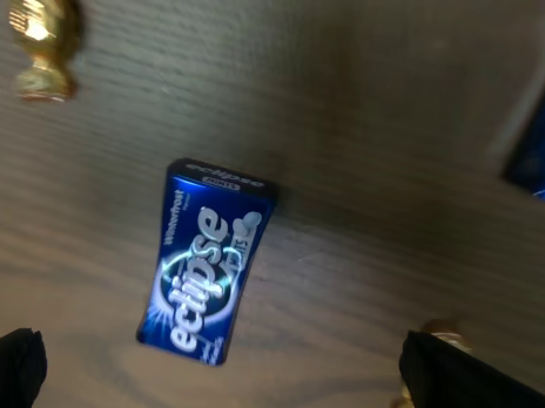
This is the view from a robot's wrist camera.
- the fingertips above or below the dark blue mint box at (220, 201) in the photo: below
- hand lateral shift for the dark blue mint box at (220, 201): left: 0.4cm
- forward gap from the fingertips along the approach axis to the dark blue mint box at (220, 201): 5.4cm
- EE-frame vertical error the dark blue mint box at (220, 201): up: 1.1cm
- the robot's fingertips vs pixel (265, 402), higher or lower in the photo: higher
